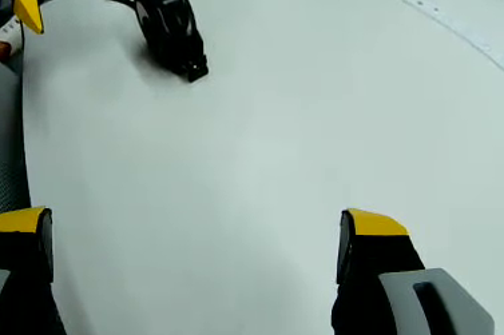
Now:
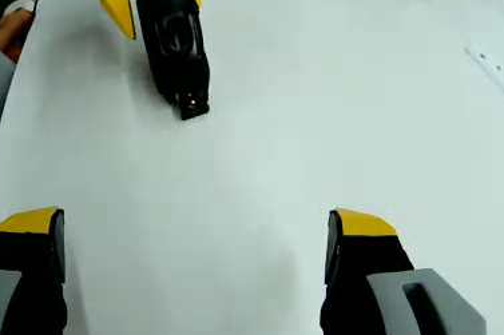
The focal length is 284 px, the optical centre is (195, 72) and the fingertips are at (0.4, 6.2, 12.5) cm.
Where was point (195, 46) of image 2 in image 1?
[190, 24]
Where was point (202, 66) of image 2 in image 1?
[197, 39]
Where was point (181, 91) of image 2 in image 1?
[184, 61]
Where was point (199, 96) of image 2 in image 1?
[199, 62]
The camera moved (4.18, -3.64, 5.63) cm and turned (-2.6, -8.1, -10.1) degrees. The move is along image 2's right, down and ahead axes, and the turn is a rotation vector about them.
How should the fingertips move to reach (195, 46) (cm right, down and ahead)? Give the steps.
Match in image 1: (190, 24)
Lens distortion: small
With the camera's turn undone = (190, 24) rotated by (2.6, 8.1, 10.1) degrees = (240, 14)
Shift in x = 240 − 195 = 45 px
Pixels from centre = 240 − 195 = 45 px
Depth = (focal length × move right − pixels from centre × move ahead) / shift = (284 × 4.18 − 45 × 5.63) / 45 = (1187.12 − 253.35) / 45 = 933.77 / 45 = 20.8 cm
Right of the camera = (x − centre x) × depth / focal length = (195 − 195) × 20.8 / 284 = 0.0 cm
Down from the camera = (y − centre y) × depth / focal length = (46 − 72) × 20.8 / 284 = -1.9 cm
Offset = (right, down, depth) − fingertips = (0.0, -1.9, 20.8) − (0.4, 6.2, 12.5) = (-0.4, -8.1, 8.3) cm
Between the fingers? no
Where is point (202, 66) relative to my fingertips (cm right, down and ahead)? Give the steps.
Match in image 1: (197, 39)
Lens distortion: small
With the camera's turn undone = (197, 39) rotated by (2.6, 8.1, 10.1) degrees = (244, 30)
Shift in x = 244 − 202 = 42 px
Pixels from centre = 244 − 195 = 49 px
Depth = (focal length × move right − pixels from centre × move ahead) / shift = (284 × 4.18 − 49 × 5.63) / 42 = (1187.12 − 275.87) / 42 = 911.25 / 42 = 21.7 cm
Right of the camera = (x − centre x) × depth / focal length = (202 − 195) × 21.7 / 284 = 0.5 cm
Down from the camera = (y − centre y) × depth / focal length = (66 − 72) × 21.7 / 284 = -0.5 cm
Offset = (right, down, depth) − fingertips = (0.5, -0.5, 21.7) − (0.4, 6.2, 12.5) = (0.1, -6.7, 9.2) cm
Between the fingers? no
